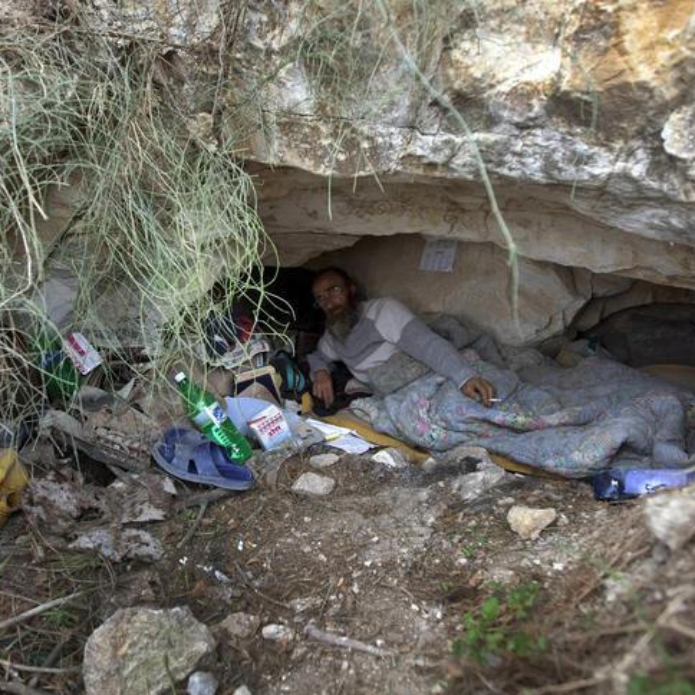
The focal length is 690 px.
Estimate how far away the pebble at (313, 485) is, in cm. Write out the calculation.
Endpoints: (294, 481), (334, 488)
Physical span ≈ 16.2 cm
Apparent span = √((334 - 294)² + (488 - 481)²) = 41 px
Depth = focal length · physical span / apparent span = 690 · 16.2 / 41 = 272.6 cm
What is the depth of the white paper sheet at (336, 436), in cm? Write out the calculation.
Endpoints: (306, 422), (374, 447)
Physical span ≈ 34.8 cm
Apparent span = √((374 - 306)² + (447 - 422)²) = 72 px
Depth = focal length · physical span / apparent span = 690 · 34.8 / 72 = 333.5 cm
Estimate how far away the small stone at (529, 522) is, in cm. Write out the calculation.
Endpoints: (506, 516), (557, 519)
Physical span ≈ 16.6 cm
Apparent span = √((557 - 506)² + (519 - 516)²) = 51 px
Depth = focal length · physical span / apparent span = 690 · 16.6 / 51 = 224.6 cm
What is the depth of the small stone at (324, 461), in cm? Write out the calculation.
Endpoints: (309, 464), (339, 456)
Physical span ≈ 13.4 cm
Apparent span = √((339 - 309)² + (464 - 456)²) = 31 px
Depth = focal length · physical span / apparent span = 690 · 13.4 / 31 = 298.3 cm
